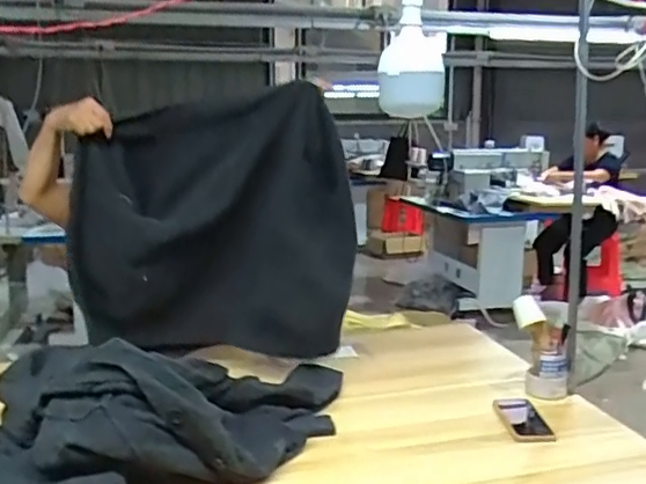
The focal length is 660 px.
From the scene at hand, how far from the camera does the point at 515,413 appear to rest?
132.7cm

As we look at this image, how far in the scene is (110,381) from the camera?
3.302 feet

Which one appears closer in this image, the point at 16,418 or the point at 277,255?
the point at 16,418

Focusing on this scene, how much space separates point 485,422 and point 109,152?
3.217 feet

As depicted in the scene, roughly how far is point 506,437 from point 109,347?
2.461ft

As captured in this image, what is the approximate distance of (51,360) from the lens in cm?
121.2

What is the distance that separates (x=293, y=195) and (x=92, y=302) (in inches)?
20.42

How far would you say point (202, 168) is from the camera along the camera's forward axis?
145.9cm

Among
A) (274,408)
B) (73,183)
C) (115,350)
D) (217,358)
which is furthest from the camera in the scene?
(217,358)

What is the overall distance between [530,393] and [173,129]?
967 mm

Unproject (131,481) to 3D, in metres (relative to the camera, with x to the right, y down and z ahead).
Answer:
(-0.285, 0.356, 0.976)

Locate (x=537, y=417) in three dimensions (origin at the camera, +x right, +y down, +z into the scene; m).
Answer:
(0.428, 0.350, 1.307)

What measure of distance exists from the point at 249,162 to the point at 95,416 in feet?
2.110

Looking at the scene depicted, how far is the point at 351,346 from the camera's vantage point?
170.2 centimetres

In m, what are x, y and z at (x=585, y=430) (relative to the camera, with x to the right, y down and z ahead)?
(0.505, 0.363, 1.264)

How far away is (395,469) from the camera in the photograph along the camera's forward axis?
1.147 metres

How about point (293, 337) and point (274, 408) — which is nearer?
point (274, 408)

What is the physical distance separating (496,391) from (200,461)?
27.68 inches

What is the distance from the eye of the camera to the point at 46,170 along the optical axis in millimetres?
1386

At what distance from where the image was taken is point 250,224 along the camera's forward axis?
1.458 meters

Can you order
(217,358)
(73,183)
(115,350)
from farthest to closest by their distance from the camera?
1. (217,358)
2. (73,183)
3. (115,350)

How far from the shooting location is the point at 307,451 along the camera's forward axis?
117.4 centimetres
